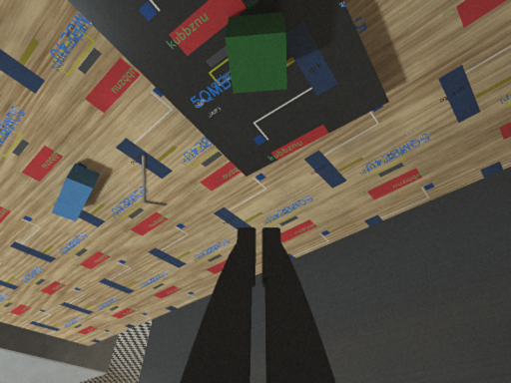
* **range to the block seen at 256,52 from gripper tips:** 0.15 meters
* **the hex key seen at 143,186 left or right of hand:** left
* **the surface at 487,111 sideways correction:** 0.24 meters to the right
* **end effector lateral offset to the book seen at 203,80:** 0.05 meters to the left
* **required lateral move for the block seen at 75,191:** left
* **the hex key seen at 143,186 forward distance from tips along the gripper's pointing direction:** 0.21 meters
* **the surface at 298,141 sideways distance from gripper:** 0.04 meters to the right
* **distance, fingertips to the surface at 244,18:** 0.18 meters
